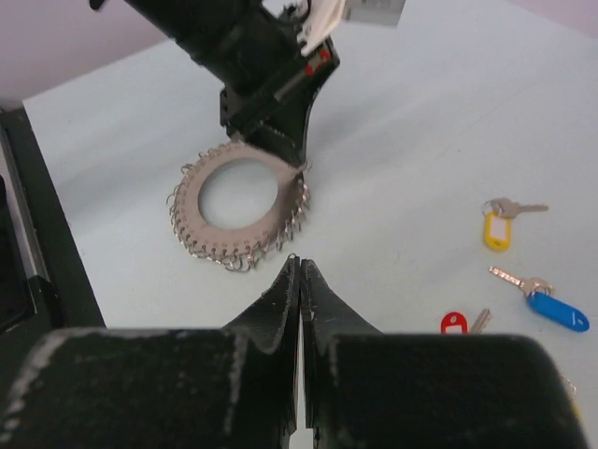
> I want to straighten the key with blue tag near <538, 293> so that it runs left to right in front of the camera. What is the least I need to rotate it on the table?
54 deg
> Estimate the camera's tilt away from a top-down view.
34 deg
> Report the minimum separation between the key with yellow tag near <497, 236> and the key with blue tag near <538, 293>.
0.021 meters
